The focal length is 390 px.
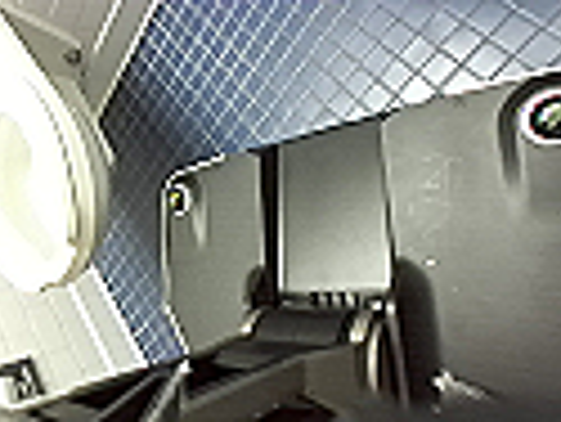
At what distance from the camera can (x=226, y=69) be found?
95.2 cm

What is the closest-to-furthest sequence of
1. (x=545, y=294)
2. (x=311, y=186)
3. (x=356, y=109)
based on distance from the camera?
1. (x=545, y=294)
2. (x=311, y=186)
3. (x=356, y=109)

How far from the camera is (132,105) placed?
1.14m

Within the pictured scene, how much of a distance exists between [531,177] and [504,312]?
0.14 meters

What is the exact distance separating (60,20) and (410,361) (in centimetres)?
107.3

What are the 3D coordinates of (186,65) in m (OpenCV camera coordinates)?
(-0.250, -0.385, 1.017)

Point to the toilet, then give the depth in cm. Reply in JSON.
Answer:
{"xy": [15, 168], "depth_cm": 83.6}

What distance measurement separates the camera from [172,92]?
1048 mm

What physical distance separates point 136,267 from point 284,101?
690mm

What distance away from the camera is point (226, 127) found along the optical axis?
3.154 ft

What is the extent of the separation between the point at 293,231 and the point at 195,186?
0.629 feet

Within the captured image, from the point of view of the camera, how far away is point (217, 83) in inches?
38.05

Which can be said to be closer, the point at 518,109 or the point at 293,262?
the point at 518,109

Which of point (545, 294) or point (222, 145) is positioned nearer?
point (545, 294)

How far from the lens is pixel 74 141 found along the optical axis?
0.67 metres

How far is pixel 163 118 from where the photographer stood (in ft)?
3.51

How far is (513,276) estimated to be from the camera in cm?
41.7

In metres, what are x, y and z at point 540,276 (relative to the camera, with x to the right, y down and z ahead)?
(0.253, 0.064, 0.405)
